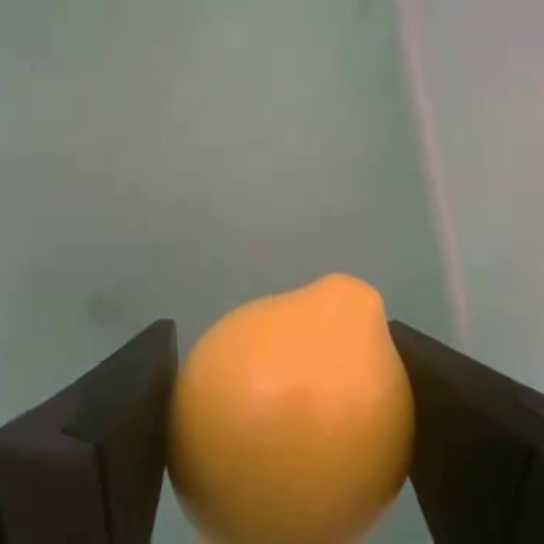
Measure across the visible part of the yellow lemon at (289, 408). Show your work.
True span ≈ 4.0 cm
Edge pixels: (171, 408), (411, 408)
Span in the image = 411 - 171 = 240 px
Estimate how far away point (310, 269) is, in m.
0.125
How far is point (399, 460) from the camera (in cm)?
8.0
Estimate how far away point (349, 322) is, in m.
0.082
